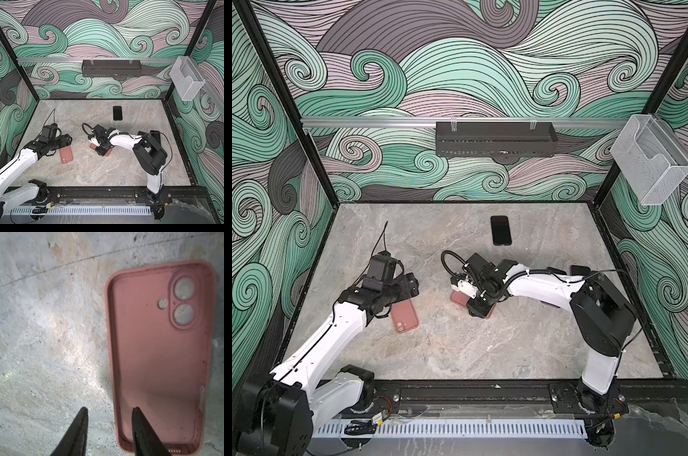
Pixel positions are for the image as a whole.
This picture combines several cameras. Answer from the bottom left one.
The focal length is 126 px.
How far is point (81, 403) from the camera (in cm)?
12.6
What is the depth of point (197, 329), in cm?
9.9
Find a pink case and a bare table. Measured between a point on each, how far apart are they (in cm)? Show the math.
Pink case: at (159, 358), depth ≈ 10.7 cm
Bare table: at (12, 348), depth ≈ 12.3 cm
Gap across the image ≈ 13.7 cm
Depth gap = 12.3 - 10.7 = 1.6 cm
Distance = sqrt(gap across the image^2 + depth gap^2) = sqrt(13.7^2 + 1.6^2) = 13.8 cm
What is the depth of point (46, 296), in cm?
10.9
